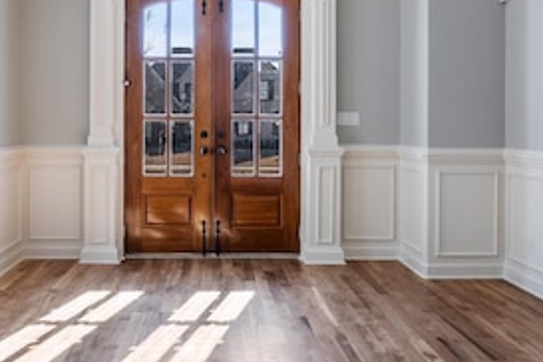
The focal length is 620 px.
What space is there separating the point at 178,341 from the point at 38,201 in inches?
97.9

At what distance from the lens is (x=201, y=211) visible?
565 cm

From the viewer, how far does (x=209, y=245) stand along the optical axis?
5685mm

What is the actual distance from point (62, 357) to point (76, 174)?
2.46m

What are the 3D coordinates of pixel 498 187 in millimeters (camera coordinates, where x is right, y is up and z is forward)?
(1769, -30, 5116)

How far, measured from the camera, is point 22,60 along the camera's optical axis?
207 inches

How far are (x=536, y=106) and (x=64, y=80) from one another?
12.6ft

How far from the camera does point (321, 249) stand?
5.54m

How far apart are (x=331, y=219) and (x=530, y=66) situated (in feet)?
6.60

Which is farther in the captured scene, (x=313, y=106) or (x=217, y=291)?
(x=313, y=106)

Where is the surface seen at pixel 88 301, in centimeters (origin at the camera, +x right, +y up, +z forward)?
(-126, -81, 424)

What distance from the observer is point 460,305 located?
441cm

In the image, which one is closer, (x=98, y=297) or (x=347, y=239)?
(x=98, y=297)

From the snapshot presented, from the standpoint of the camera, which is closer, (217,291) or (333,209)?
(217,291)

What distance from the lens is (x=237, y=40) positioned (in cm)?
553

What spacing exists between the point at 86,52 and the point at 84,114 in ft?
1.81

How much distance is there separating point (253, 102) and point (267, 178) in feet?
2.29

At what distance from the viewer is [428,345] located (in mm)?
3631

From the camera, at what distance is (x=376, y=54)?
18.2 ft

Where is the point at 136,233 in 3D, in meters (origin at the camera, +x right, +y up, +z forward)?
(-1.25, -0.47, 5.62)

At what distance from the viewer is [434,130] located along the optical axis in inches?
199
